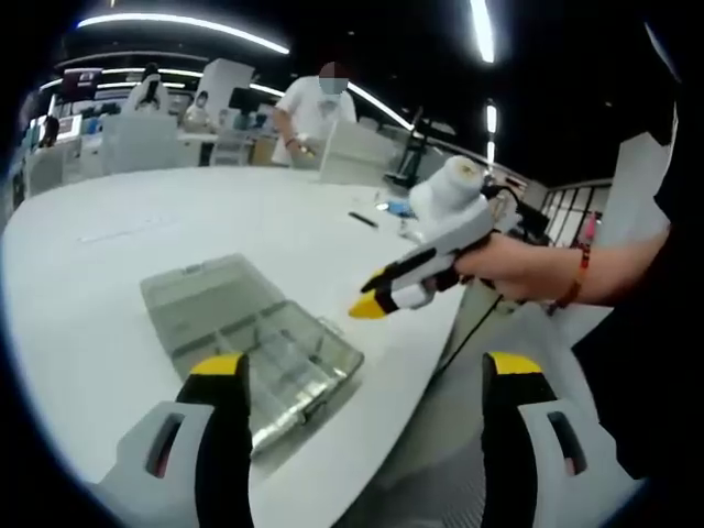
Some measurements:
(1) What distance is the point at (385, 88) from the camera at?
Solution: About 160.3 inches
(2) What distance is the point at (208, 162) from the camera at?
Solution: About 89.9 inches
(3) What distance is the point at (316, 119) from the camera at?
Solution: About 53.7 inches
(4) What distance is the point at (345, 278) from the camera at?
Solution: About 17.5 inches
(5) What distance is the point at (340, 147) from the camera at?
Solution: About 45.4 inches
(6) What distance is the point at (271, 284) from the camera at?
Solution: About 11.4 inches
